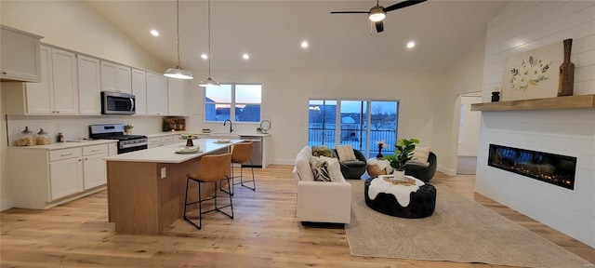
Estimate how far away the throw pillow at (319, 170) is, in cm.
330.9
